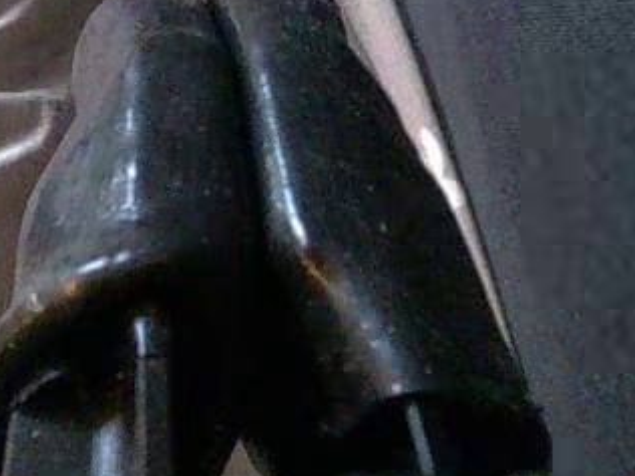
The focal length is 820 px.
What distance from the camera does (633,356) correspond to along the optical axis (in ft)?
0.737

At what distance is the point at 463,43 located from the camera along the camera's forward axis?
317mm

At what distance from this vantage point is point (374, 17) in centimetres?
45.6

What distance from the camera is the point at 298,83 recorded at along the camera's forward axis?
0.212 feet

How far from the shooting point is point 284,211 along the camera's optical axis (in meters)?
0.058

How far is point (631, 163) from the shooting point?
200mm

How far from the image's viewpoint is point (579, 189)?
9.27 inches

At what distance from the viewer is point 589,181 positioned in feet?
0.743

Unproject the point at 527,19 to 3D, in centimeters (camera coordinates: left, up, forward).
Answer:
(-6.2, 6.5, 24.3)

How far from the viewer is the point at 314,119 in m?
0.062
